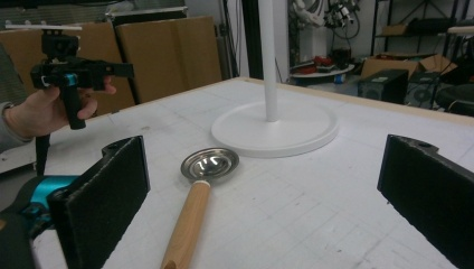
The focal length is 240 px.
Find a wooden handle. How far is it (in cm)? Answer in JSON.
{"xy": [178, 254], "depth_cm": 18.3}
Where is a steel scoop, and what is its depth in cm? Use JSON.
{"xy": [211, 163], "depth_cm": 31.0}
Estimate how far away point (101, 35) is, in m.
1.718
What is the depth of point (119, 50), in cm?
180.8
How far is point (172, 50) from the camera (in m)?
1.942
